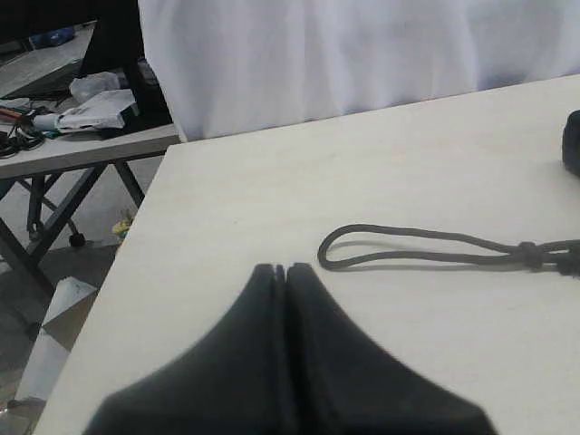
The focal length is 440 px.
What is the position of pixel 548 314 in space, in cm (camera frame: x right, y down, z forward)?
(18.4, 8.3, 31.9)

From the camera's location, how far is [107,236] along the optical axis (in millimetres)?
1995

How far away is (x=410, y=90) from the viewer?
26.31 inches

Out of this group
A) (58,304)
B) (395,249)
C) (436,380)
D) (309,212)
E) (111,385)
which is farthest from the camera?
(58,304)

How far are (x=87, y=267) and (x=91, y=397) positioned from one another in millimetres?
1636

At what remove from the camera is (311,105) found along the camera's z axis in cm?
67.6

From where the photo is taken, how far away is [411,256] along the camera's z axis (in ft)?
1.285

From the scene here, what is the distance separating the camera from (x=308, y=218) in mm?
475

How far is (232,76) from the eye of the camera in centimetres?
64.8

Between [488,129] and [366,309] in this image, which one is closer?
[366,309]

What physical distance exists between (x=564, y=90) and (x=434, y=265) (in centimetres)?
40.4

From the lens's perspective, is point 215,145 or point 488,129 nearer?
point 488,129

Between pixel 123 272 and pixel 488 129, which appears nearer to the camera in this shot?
pixel 123 272

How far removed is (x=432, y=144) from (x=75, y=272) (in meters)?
1.672

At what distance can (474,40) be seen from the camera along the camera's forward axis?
2.072 ft

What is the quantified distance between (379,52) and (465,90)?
14.4cm

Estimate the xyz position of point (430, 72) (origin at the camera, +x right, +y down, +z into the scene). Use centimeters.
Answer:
(20.6, -18.1, 65.2)

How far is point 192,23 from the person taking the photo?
60.5cm

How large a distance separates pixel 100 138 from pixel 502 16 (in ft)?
2.198

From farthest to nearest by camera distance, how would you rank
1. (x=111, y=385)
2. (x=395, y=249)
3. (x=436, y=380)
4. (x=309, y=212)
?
(x=309, y=212) > (x=395, y=249) > (x=111, y=385) > (x=436, y=380)

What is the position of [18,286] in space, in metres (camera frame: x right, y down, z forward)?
(-1.043, 0.346, 1.742)

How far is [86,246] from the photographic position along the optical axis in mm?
1958

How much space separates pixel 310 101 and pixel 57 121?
1.567 ft
